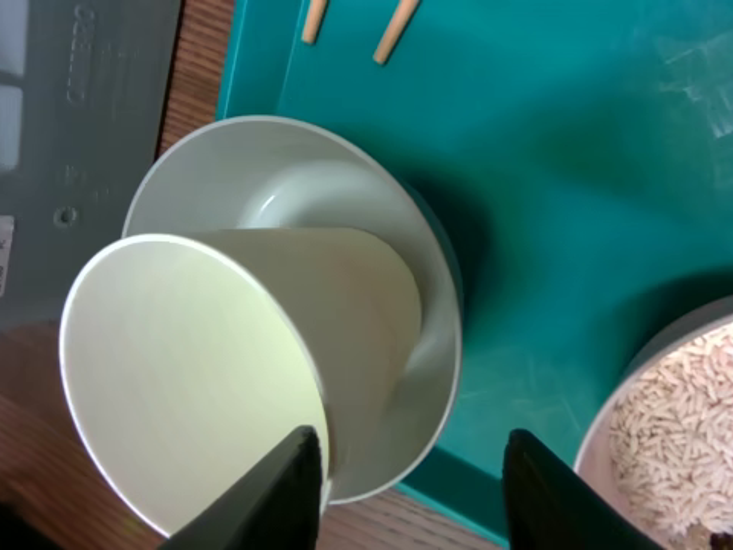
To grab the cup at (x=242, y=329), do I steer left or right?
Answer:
left
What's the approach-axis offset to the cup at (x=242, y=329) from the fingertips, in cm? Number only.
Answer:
5.0
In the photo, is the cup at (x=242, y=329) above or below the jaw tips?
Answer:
above
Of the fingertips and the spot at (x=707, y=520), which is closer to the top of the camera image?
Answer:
the fingertips
